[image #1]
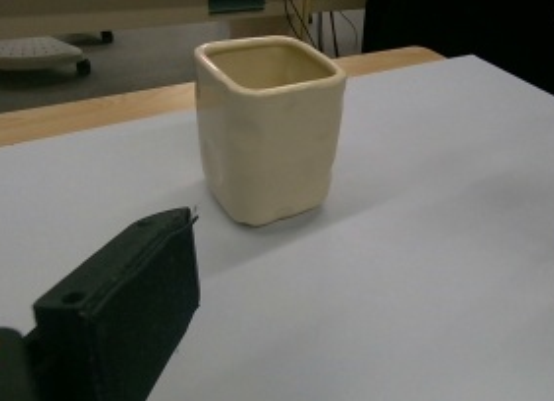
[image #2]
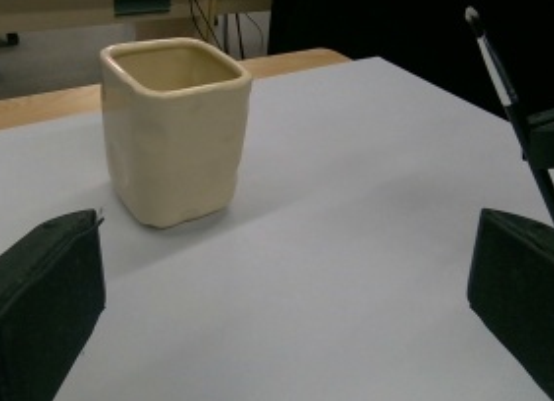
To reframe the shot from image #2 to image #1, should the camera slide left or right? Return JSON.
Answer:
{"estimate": "left"}
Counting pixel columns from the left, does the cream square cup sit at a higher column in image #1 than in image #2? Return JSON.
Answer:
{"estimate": "yes"}
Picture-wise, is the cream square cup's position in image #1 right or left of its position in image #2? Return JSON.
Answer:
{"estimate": "right"}
